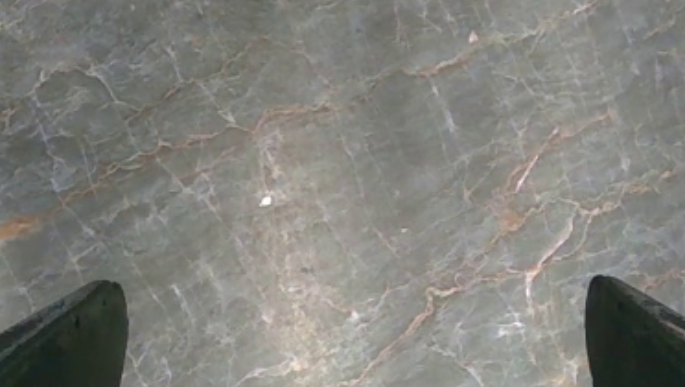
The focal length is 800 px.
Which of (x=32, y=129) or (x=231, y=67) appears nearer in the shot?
(x=32, y=129)

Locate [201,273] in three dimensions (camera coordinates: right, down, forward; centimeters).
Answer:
(-5.0, 2.9, 28.8)

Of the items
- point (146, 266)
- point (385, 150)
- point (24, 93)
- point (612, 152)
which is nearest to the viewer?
point (24, 93)

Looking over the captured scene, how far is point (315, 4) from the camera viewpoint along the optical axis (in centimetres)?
29.3

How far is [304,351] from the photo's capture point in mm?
306

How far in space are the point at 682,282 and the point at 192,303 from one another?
0.233 metres

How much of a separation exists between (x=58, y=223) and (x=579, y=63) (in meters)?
0.219

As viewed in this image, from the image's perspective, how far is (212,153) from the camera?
0.285 m

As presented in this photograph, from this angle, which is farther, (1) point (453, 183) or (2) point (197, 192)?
(1) point (453, 183)

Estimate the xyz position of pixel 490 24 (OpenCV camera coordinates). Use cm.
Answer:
(6.0, -6.8, 32.1)

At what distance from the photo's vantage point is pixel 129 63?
0.889ft

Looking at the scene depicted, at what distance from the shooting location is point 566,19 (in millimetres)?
334

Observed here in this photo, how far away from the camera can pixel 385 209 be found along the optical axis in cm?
31.2

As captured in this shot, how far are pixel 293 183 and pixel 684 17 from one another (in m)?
0.199

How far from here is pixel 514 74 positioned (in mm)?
328

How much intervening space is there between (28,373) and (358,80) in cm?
21.3

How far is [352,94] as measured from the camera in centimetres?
30.2

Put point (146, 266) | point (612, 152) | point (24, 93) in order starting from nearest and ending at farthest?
point (24, 93) < point (146, 266) < point (612, 152)

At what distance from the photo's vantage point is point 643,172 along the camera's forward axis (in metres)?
0.358

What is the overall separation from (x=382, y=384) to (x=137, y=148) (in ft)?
0.439

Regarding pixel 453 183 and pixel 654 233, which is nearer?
pixel 453 183

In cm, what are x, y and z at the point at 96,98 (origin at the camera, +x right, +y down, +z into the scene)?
(-8.2, -3.2, 26.8)

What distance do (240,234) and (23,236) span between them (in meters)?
0.073
